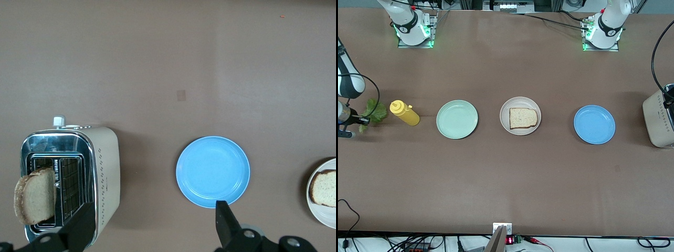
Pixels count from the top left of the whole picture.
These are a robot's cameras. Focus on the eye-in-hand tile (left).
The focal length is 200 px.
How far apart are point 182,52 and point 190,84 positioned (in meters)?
0.090

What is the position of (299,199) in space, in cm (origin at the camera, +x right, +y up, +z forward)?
(36.6, -20.1, 56.7)

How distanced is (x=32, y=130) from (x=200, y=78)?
504 millimetres

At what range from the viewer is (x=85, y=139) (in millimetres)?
397

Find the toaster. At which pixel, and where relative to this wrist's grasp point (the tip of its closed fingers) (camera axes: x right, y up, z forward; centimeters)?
(102,173), offset (-13.4, -3.6, 27.1)

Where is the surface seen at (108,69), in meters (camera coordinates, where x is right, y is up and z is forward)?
(-0.170, 0.165, 0.567)

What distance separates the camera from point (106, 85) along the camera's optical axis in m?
0.570

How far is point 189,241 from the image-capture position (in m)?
0.587

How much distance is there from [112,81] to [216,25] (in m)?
0.324

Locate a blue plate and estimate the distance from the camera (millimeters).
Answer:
(212, 170), 566 millimeters

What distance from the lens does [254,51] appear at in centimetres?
54.9

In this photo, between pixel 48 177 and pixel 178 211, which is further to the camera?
pixel 178 211

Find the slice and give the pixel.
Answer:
(325, 187)

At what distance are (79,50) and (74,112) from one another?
0.572ft

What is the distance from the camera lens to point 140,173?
581 millimetres

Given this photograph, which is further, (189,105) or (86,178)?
(189,105)

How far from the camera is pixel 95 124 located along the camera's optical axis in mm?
578

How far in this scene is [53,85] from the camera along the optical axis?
576mm

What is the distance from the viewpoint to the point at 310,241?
1.877ft

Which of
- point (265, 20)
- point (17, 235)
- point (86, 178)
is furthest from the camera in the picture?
point (17, 235)
